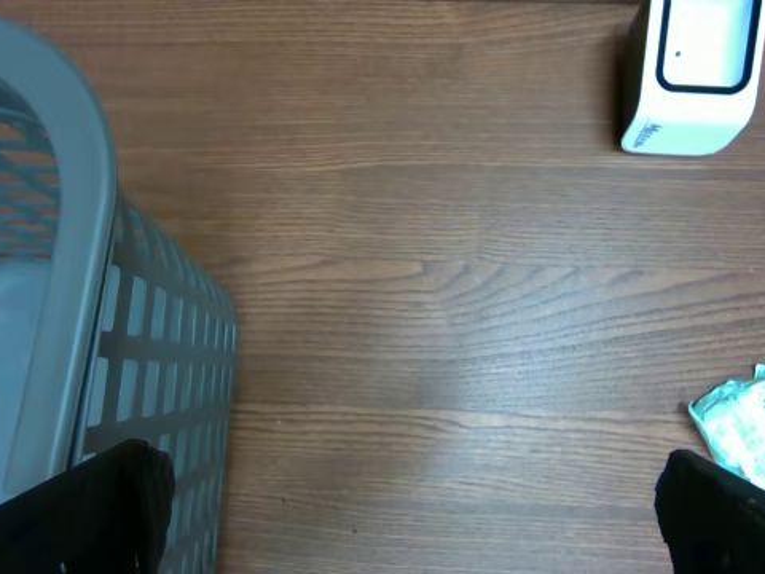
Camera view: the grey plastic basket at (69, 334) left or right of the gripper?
left
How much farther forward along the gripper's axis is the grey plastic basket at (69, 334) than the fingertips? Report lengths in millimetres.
59 mm
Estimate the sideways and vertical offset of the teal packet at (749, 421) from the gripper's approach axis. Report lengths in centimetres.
right 26.0 cm / down 19.1 cm
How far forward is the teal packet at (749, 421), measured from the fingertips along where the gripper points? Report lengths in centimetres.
23.8 cm
